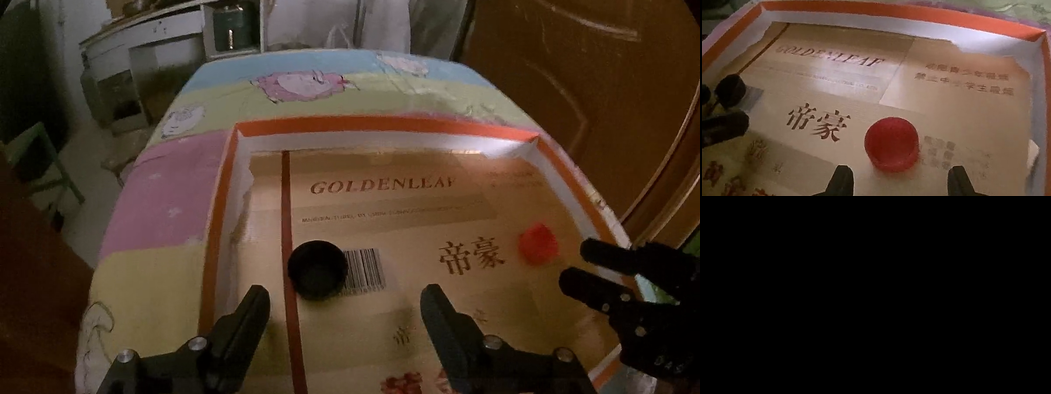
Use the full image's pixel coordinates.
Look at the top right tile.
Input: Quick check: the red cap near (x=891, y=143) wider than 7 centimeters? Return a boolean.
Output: False
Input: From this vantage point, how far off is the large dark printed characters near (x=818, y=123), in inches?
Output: 6.7 inches
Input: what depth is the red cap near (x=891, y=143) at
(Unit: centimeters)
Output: 14.4 centimeters
